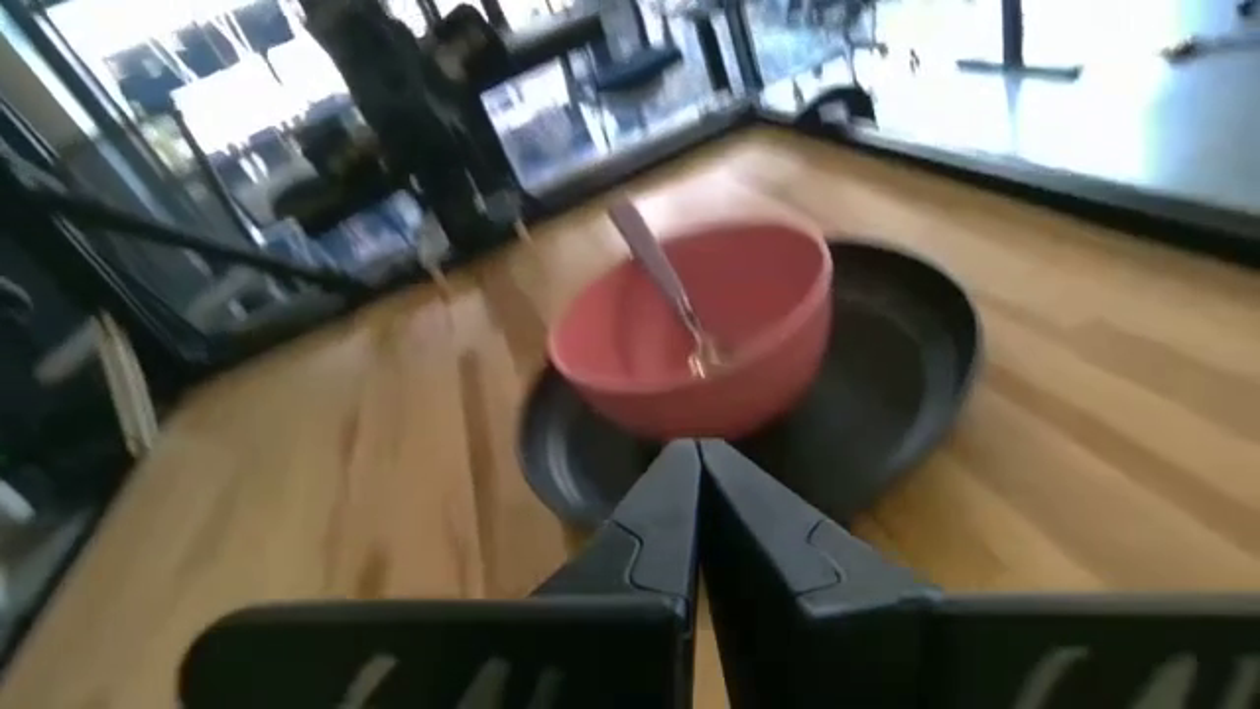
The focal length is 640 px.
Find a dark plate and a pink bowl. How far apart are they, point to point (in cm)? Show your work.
Dark plate: pixel (873, 416), depth ≈ 31.8 cm
Pink bowl: pixel (755, 266), depth ≈ 36.9 cm
Offset in the image plane ≈ 9.6 cm
Depth offset = 36.9 − 31.8 = 5.1 cm
Distance = √(offset in the image plane² + depth offset²) = √(9.6² + 5.1²) = 10.9 cm
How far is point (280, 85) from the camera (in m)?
2.996
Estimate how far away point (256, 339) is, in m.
0.733
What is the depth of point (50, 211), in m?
0.606
